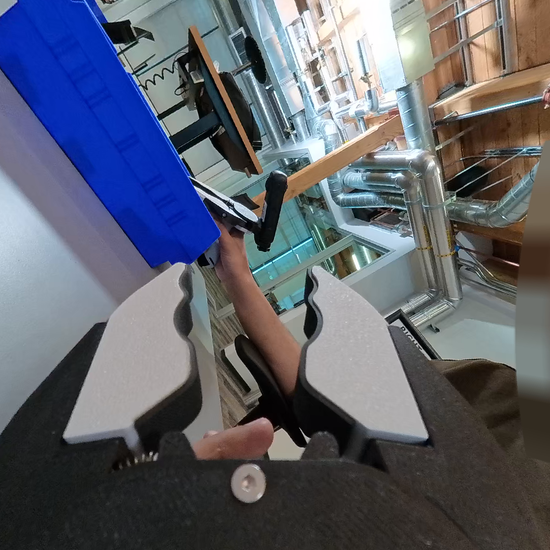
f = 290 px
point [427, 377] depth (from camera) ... 7.7cm.
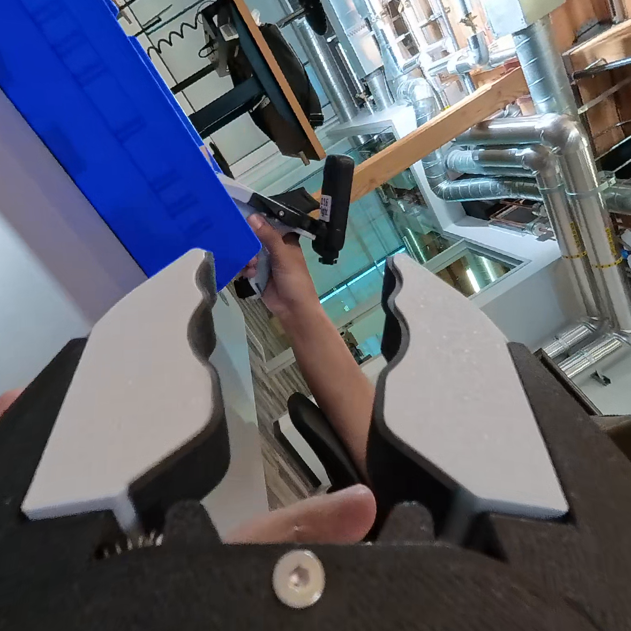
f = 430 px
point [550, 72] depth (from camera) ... 249.8cm.
